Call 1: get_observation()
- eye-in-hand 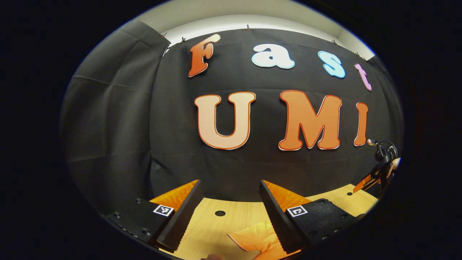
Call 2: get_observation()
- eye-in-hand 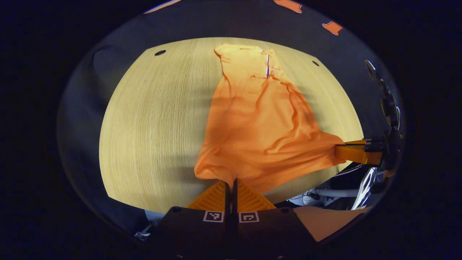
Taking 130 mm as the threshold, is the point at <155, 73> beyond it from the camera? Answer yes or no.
yes
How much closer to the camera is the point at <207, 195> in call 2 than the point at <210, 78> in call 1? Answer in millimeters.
483 mm
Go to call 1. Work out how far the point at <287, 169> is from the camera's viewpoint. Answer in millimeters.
about 531 mm
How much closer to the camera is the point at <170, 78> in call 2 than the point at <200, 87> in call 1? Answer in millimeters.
358 mm
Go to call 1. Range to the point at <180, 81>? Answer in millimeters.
about 628 mm
